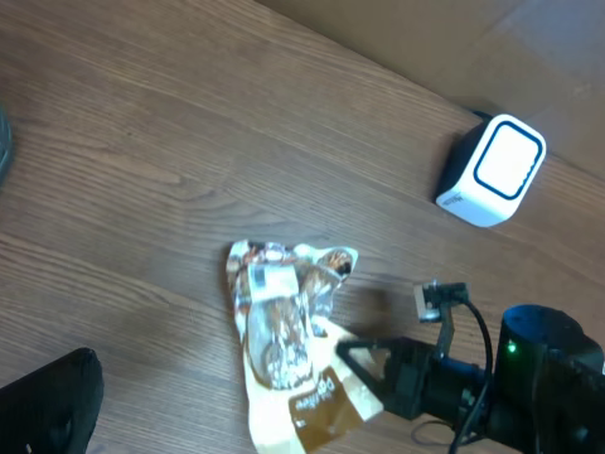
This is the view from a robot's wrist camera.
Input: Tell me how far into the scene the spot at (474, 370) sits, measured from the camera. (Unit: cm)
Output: 36.6 cm.
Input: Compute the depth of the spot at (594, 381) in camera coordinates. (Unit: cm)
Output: 7.3 cm.
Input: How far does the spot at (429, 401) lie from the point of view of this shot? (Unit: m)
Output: 0.364 m.
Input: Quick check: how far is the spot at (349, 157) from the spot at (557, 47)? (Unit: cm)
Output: 26.6 cm.
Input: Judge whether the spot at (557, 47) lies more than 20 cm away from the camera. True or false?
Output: True.
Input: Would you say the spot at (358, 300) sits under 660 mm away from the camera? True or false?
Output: True.
